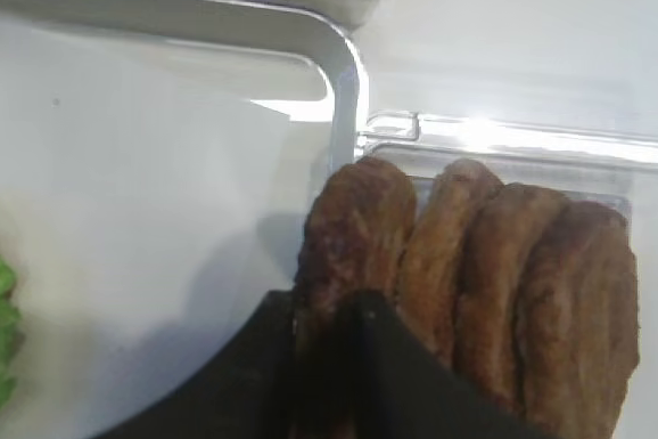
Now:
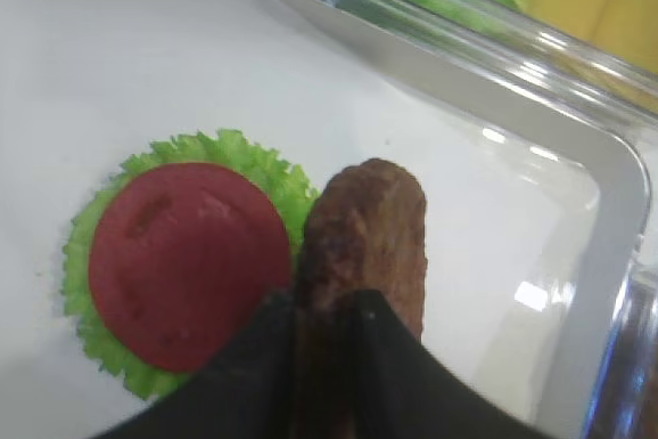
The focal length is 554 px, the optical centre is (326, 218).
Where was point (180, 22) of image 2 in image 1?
out of view
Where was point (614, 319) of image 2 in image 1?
hidden
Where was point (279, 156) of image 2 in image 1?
out of view
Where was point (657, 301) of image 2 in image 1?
hidden
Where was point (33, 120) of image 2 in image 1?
out of view
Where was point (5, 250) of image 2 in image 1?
out of view
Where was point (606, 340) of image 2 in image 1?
hidden
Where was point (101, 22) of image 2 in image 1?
out of view
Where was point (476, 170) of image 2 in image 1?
[177, 101]
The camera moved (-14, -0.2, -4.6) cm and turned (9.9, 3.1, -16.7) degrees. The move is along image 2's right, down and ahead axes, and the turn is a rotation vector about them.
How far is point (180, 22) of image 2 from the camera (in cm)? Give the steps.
In image 1: out of view, so can't triangulate
Depth ≈ 27.0 cm
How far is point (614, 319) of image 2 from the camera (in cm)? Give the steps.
In image 1: hidden, so can't triangulate
Depth ≈ 25.0 cm
